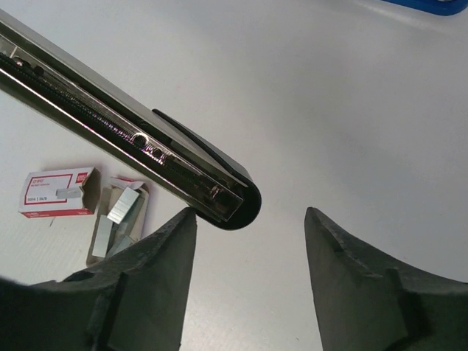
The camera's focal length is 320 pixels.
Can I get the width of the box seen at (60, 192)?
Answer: It measures about 0.041 metres.
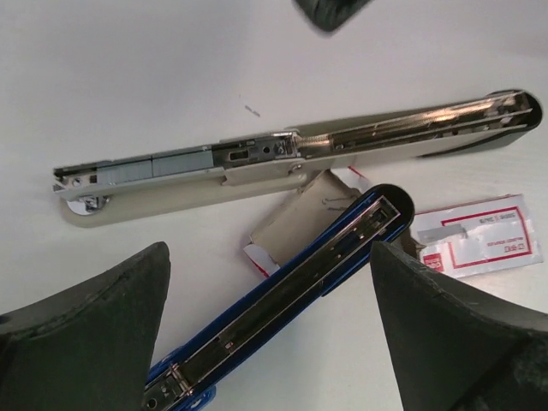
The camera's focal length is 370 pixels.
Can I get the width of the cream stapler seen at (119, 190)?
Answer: It measures about 0.035 metres.
